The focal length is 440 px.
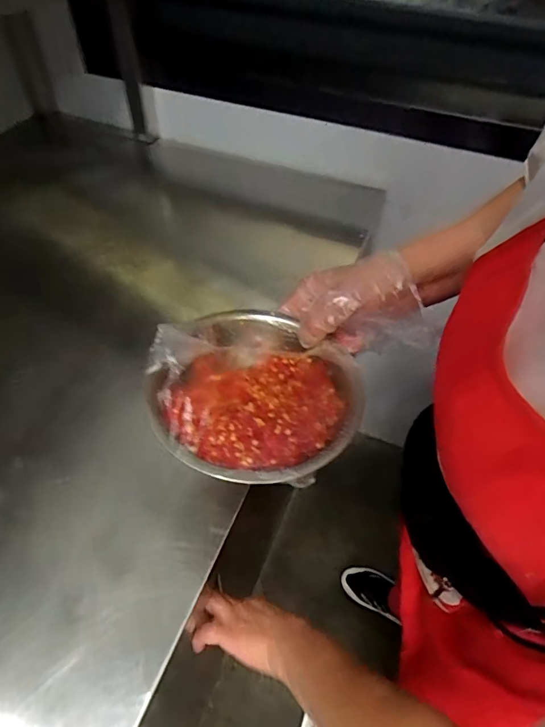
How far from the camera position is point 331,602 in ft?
3.434

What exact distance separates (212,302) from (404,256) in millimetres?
845

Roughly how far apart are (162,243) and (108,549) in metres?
0.702

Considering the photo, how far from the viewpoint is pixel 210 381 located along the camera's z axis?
1.198ft

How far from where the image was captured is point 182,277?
1.063 m

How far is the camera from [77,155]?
79.5 centimetres

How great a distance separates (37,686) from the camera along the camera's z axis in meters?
0.331

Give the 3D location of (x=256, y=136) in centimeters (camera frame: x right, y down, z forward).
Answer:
(-3.1, -45.5, 88.6)

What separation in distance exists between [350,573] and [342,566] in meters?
0.025

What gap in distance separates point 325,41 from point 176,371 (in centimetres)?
81.7

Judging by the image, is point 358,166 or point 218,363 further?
point 358,166

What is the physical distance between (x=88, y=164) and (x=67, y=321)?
0.393m

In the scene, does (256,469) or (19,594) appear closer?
(256,469)

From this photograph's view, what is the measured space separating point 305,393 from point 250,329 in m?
0.082

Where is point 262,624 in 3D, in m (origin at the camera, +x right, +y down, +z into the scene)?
(-0.010, 0.261, 0.441)

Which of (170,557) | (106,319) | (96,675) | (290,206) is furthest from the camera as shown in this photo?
(106,319)

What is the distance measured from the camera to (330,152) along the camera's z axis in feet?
3.084

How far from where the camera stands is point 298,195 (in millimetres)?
955

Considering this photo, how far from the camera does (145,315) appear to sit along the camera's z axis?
111.7 cm

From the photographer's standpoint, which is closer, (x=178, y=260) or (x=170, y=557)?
(x=170, y=557)

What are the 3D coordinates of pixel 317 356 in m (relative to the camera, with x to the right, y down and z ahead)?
(0.038, -0.006, 0.375)

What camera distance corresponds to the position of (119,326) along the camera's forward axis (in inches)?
43.40

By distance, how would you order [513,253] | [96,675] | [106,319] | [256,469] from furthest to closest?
[106,319] → [96,675] → [256,469] → [513,253]
